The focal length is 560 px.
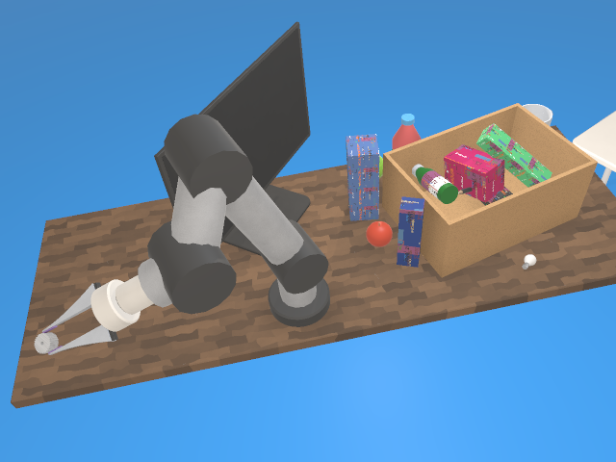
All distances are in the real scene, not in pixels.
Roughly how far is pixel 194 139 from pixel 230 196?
0.334 ft

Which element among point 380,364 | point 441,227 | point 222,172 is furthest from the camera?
point 380,364

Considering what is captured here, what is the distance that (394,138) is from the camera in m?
1.343

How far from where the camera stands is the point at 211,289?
0.834 m

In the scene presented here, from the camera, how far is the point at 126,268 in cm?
134.4

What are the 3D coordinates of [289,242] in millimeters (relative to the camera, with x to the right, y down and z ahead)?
(-34, 20, 1028)

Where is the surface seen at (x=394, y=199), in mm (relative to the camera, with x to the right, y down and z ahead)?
(204, -74, 1328)

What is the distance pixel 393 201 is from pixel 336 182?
207 millimetres

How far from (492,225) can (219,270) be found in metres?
0.645

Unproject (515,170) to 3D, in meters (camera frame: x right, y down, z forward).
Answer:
(0.466, -0.135, 1.262)

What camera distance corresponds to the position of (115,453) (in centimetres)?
199.4

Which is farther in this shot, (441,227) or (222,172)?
(441,227)

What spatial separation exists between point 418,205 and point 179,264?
1.802 feet

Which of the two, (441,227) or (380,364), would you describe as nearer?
(441,227)

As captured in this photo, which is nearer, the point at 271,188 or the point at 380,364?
the point at 271,188

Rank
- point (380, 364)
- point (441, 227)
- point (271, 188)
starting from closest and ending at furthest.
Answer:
point (441, 227) < point (271, 188) < point (380, 364)

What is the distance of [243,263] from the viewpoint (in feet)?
4.341

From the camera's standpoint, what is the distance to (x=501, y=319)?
223.9 centimetres

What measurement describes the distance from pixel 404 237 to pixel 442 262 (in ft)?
0.323

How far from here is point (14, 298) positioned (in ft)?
8.275

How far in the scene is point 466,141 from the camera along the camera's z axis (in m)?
1.373

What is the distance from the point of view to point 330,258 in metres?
1.311

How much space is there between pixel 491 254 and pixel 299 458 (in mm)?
1075
